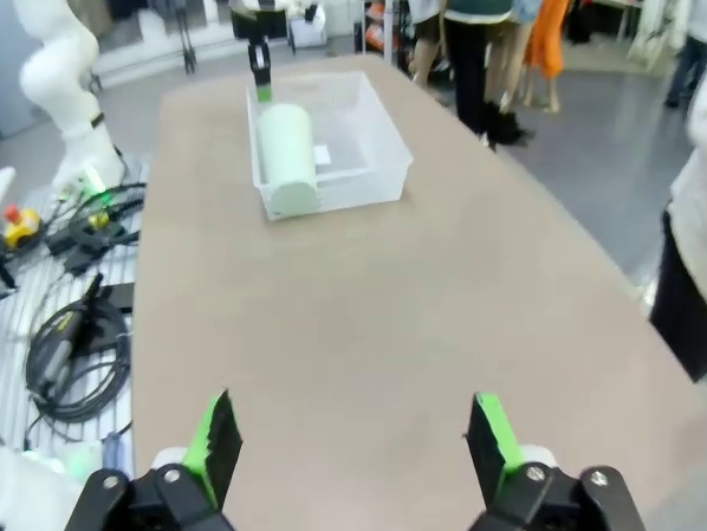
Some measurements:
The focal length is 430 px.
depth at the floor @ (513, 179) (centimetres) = 65.2
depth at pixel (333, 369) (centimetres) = 42.4
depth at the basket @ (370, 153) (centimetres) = 71.0
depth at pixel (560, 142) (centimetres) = 247.0
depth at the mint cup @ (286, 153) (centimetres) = 55.3
